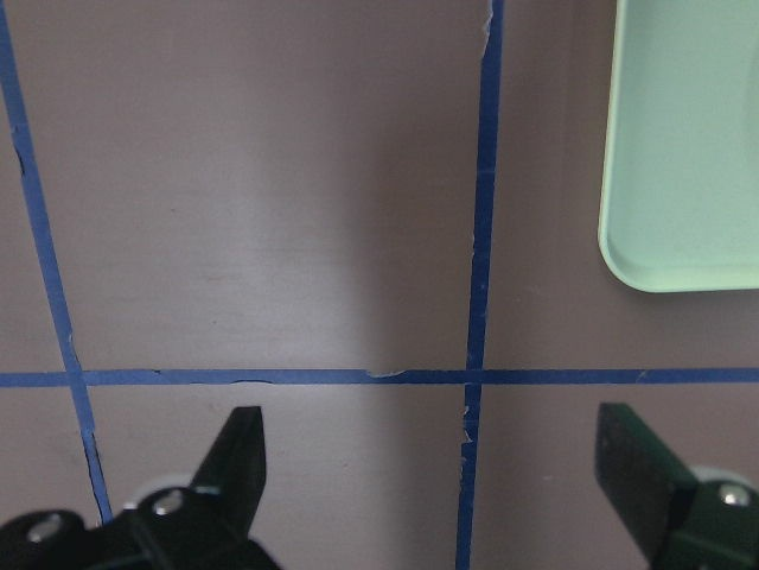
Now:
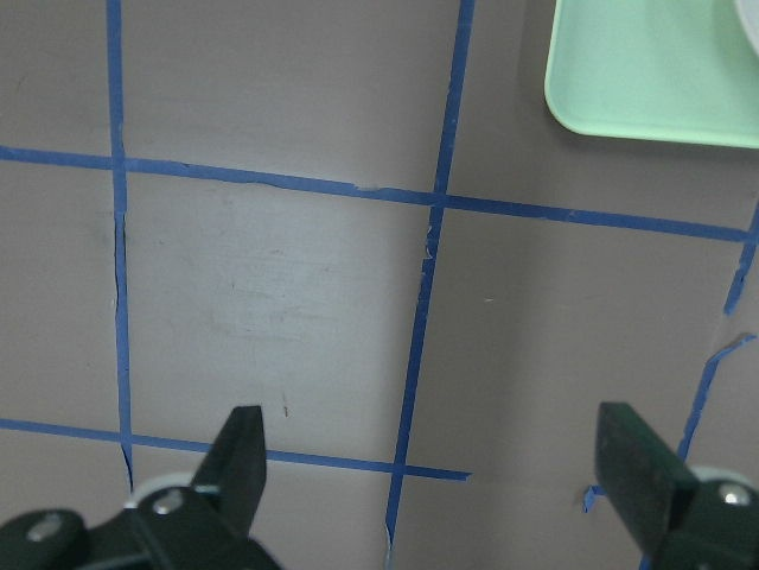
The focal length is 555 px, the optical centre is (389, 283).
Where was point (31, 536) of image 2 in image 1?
on the gripper
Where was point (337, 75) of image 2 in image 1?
[329, 249]
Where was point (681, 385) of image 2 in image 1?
out of view
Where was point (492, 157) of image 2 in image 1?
[537, 322]
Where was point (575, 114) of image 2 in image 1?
[641, 264]
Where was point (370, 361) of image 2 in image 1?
[410, 556]
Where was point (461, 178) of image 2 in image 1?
[500, 350]
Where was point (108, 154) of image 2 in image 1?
[61, 369]
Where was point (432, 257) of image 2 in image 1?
[472, 440]
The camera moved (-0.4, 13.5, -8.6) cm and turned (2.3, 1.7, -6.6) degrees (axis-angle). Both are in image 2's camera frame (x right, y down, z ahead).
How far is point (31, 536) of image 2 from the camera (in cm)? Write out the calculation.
In image 1: it moves with the camera, so can't triangulate
Depth ≈ 8.9 cm
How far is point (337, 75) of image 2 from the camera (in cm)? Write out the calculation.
In image 1: (329, 249)
Lens distortion: small
Corrected for the turn = (329, 249) rotated by (-2.3, -1.7, 6.6) degrees = (315, 264)
Shift in y = 264 − 75 = 189 px
Pixels from centre = 264 − 283 = -19 px
Depth = (focal length × move down − pixels from centre × move ahead) ÷ shift = (555 × 13.5 − (-19) × (-8.6)) ÷ 189 = (7492.5 − 163.4) ÷ 189 = 7329.1 ÷ 189 = 38.8 cm
